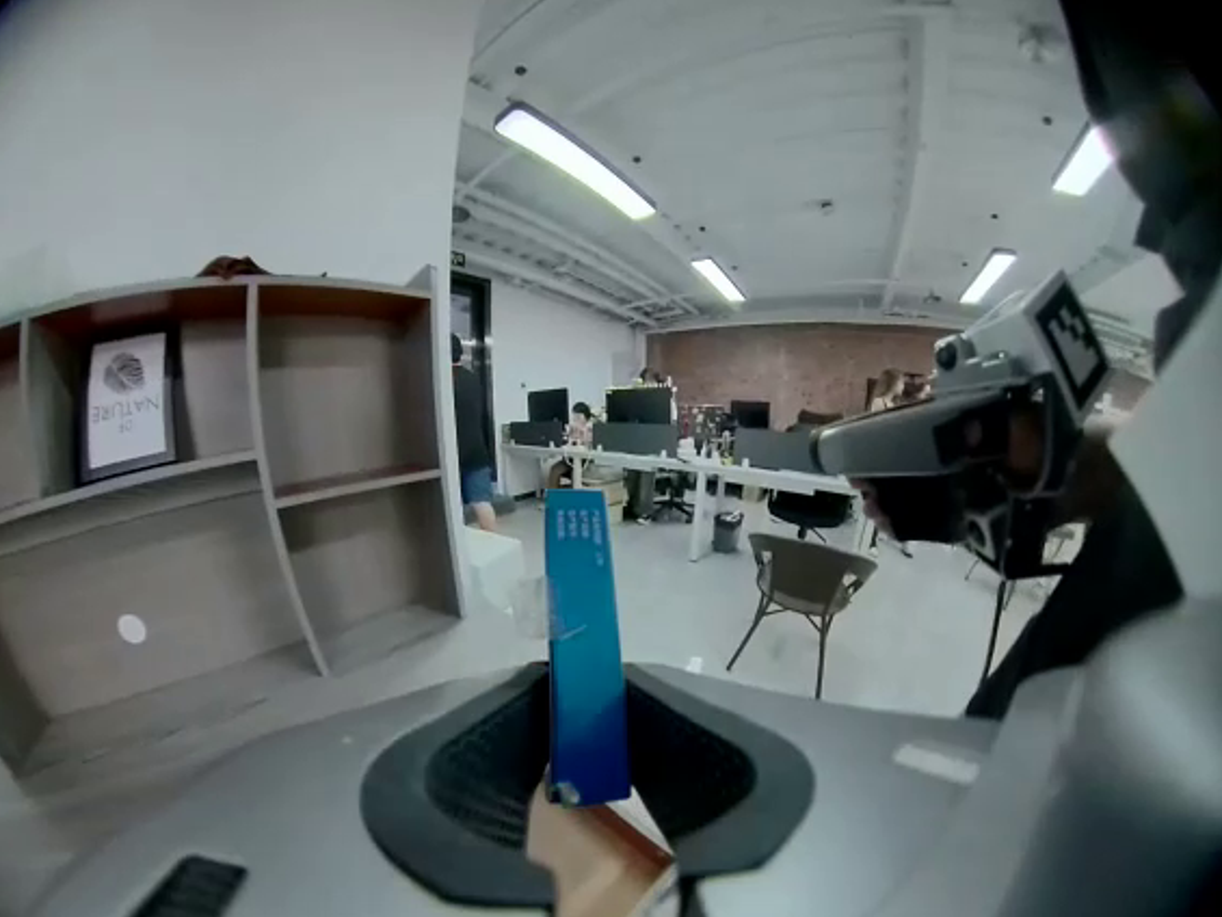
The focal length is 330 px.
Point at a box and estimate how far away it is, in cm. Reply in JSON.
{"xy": [582, 641], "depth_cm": 9.4}
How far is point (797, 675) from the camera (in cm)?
128.0
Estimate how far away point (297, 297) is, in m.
0.337
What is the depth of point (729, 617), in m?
1.815
